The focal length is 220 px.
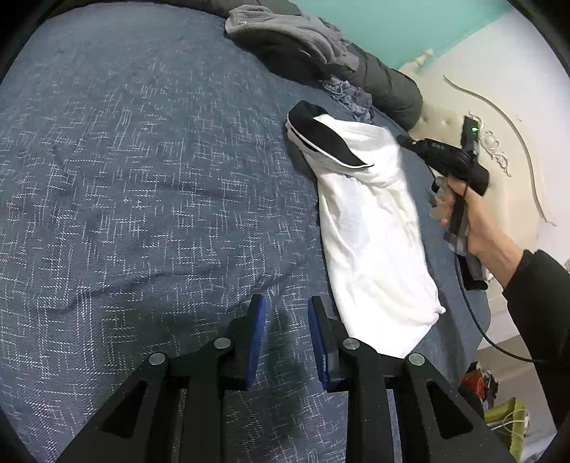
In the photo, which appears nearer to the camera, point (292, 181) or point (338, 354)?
point (338, 354)

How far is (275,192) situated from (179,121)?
11.8 cm

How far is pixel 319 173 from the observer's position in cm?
24.9

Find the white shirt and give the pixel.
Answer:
(370,228)

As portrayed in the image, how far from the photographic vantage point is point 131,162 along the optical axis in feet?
0.41

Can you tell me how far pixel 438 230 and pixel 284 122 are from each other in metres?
0.57

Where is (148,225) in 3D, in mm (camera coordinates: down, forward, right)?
(-9, 124, -90)

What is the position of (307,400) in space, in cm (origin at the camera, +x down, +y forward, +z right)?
(12.3, 13.3, 1.7)

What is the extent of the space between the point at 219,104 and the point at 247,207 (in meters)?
0.14

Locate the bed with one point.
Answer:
(142, 178)

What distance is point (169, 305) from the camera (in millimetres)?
113

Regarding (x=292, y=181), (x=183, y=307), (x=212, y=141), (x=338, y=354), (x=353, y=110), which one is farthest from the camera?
(x=353, y=110)

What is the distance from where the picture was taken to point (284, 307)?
168mm

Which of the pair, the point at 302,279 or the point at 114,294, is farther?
the point at 302,279

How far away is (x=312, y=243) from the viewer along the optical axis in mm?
214

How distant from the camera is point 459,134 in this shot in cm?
75.9

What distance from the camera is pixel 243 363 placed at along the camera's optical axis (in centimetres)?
7.1

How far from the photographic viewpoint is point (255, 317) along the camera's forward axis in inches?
3.89

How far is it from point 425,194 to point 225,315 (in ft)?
2.47
